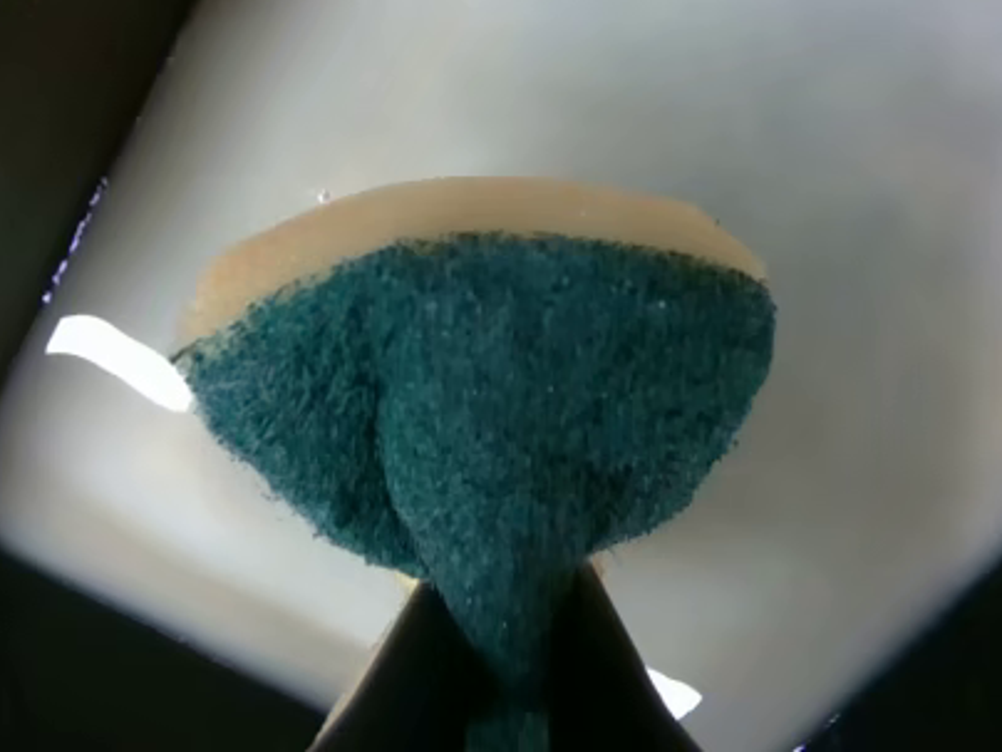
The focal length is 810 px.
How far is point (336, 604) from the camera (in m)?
0.160
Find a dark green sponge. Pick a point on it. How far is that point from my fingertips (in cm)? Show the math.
Where the fingertips would meet: pixel (507, 593), depth ~ 9.5 cm
Dark green sponge: pixel (482, 393), depth ~ 7.8 cm
Ahead = object depth - fingertip depth = 7.8 - 9.5 = -1.7 cm
Right of the fingertips ~ -0.2 cm
Down from the fingertips ~ -2.5 cm
Distance = sqrt(ahead**2 + right**2 + down**2) = sqrt((-1.7)**2 + (-0.2)**2 + (-2.5)**2) = 3.0 cm
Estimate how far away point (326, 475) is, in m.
0.082
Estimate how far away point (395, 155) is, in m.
0.129
